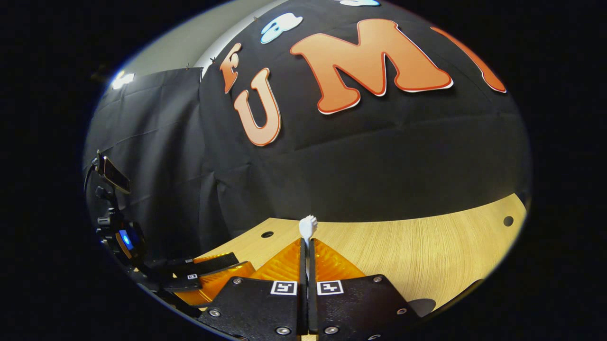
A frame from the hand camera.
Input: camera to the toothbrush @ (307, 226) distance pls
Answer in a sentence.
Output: Looking through the camera, the toothbrush @ (307, 226) is about 138 mm away.
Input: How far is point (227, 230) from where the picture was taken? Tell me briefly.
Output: Point (227, 230) is at a depth of 736 mm.
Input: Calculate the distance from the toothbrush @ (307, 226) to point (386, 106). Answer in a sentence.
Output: A string stretched from the toothbrush @ (307, 226) to point (386, 106) would measure 310 mm.
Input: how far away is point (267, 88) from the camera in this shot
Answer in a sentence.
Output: From the viewpoint of this photo, point (267, 88) is 423 mm away.
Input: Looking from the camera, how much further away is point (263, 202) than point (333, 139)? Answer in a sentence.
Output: The distance from the camera to point (263, 202) minus the distance to point (333, 139) comes out to 298 mm.
